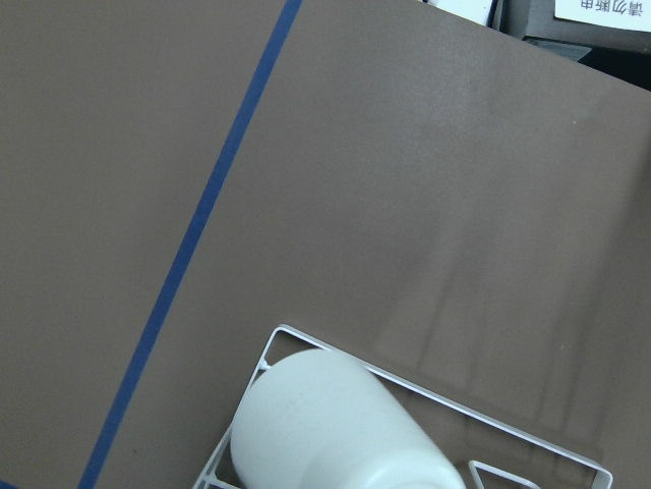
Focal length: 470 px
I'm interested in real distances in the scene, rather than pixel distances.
**What is the direct line distance between the spot at pixel (559,66) and the spot at pixel (415,293)?**
17.8 cm

**Please tell me the depth of the spot at pixel (415,293) as seen from the camera.**
30.7 cm

**What's the depth of the spot at pixel (559,66) in this frame?**
31.1 cm

**So how far away from us is the spot at pixel (348,175) in this picture?**
31.0 cm

**What is the distance between the camera and the spot at pixel (409,325)?**
30.7 cm

**What's the distance to the spot at pixel (357,95) from the camera position?**
31.2 cm

**Depth of the spot at pixel (153,360) from the viewer?**
30.7 cm

